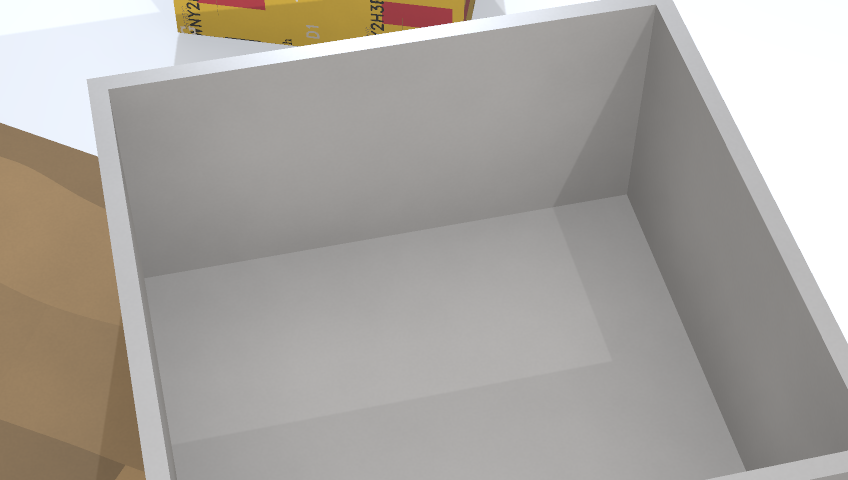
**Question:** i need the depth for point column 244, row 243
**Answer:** The camera is 432 mm from point column 244, row 243.

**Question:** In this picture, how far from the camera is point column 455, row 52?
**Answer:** Roughly 397 mm.

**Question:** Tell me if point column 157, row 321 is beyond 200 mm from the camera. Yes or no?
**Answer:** Yes

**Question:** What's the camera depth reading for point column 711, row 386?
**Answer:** I'd say 410 mm.

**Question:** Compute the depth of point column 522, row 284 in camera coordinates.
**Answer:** It's about 432 mm away.

